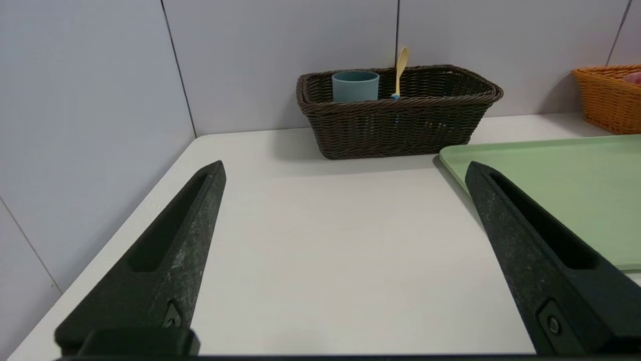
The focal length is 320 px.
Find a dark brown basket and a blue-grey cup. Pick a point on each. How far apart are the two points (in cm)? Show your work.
Dark brown basket: pixel (386, 127), depth ≈ 47.0 cm
Blue-grey cup: pixel (354, 83), depth ≈ 45.7 cm
Offset across the image ≈ 7.6 cm
Depth offset = 47.0 - 45.7 = 1.3 cm
Distance = √(offset across the image² + depth offset²) = √(7.6² + 1.3²) = 7.7 cm
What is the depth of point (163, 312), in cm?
6.9
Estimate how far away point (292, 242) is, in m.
0.35
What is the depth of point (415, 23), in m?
0.56
